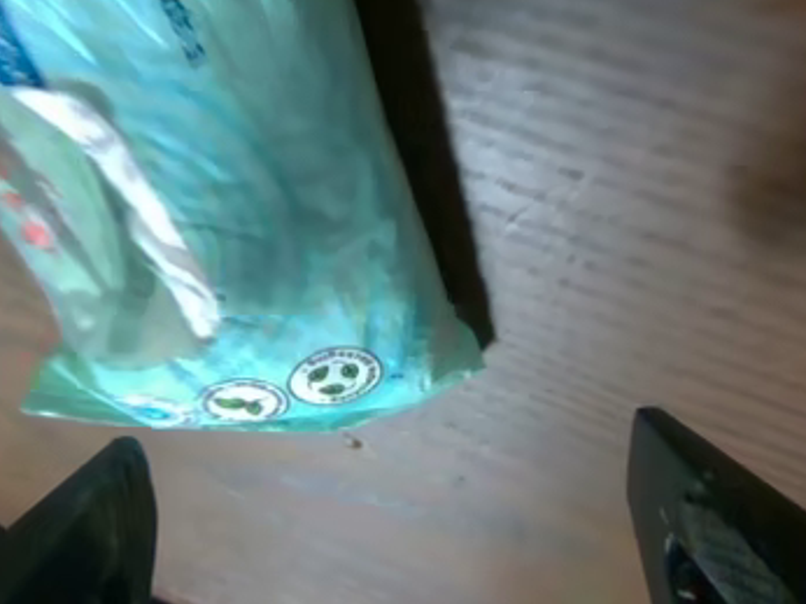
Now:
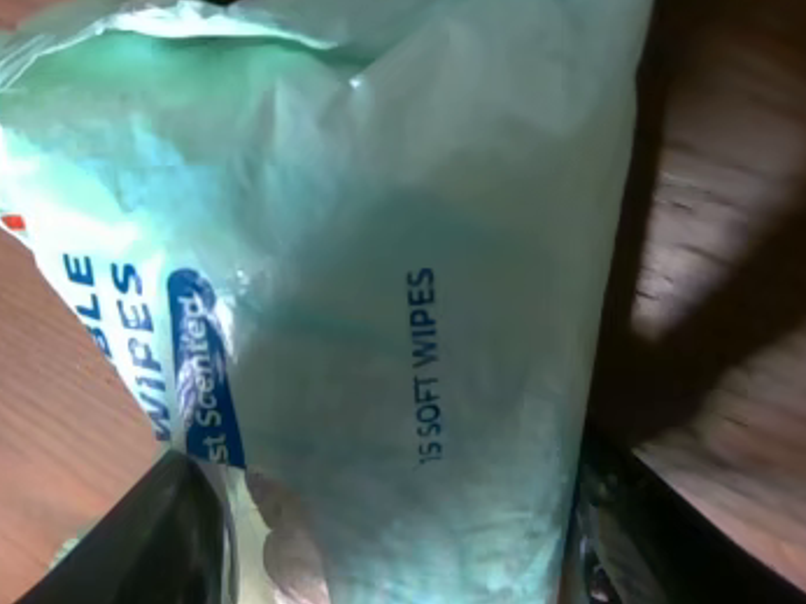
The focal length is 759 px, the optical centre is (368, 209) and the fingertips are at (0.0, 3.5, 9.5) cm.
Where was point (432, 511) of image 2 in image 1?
[228, 123]
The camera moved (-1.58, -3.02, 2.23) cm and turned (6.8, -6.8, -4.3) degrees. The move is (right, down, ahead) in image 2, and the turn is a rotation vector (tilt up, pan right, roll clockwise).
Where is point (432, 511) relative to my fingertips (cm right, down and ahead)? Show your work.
Same point in image 1: (228, 123)
Lens distortion: small
With the camera's turn undone = (228, 123) rotated by (-6.8, 6.8, 4.3) degrees = (324, 207)
Parallax in y = 207 − 511 = -304 px
Pixels from centre = 207 − 209 = -2 px
Depth = (focal length × move down − pixels from centre × move ahead) ÷ parallax = (759 × (-3.02) − (-2) × 2.23) ÷ (-304) = (-2292.18 − (-4.46)) ÷ (-304) = -2287.72 ÷ (-304) = 7.5 cm
Right of the camera = (x − centre x) × depth ÷ focal length = (432 − 368) × 7.5 ÷ 759 = 0.6 cm
Down from the camera = (y − centre y) × depth ÷ focal length = (511 − 209) × 7.5 ÷ 759 = 3.0 cm
Offset = (right, down, depth) − fingertips = (0.6, 3.0, 7.5) − (0.0, 3.5, 9.5) = (0.6, -0.5, -2.0) cm
Would the fingertips close on that exact spot? maybe
